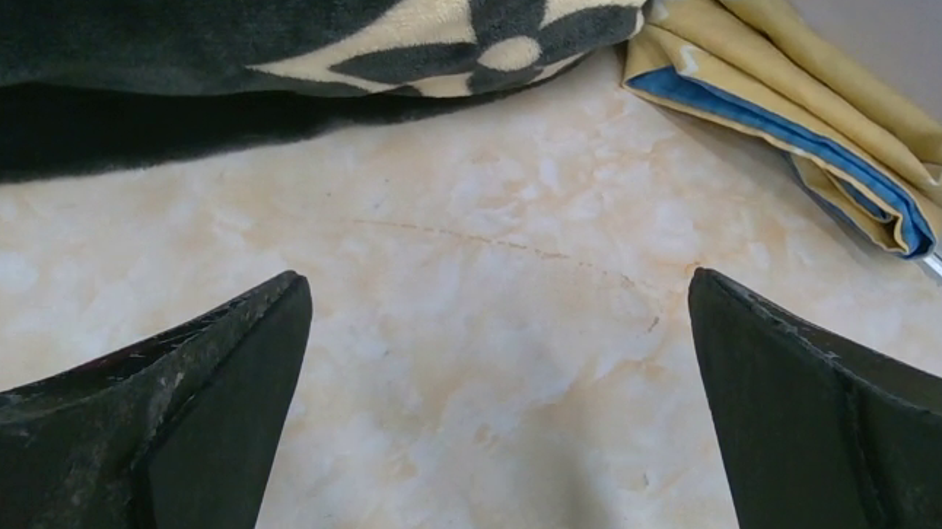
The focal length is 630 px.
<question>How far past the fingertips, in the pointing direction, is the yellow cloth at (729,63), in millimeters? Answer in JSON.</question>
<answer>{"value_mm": 138}</answer>
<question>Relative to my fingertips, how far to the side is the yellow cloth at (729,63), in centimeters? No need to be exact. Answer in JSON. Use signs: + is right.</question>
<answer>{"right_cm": 10}</answer>
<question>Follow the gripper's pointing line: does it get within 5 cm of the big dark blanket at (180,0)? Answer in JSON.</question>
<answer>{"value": false}</answer>
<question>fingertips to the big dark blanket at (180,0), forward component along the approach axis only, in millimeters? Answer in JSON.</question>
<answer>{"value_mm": 93}</answer>
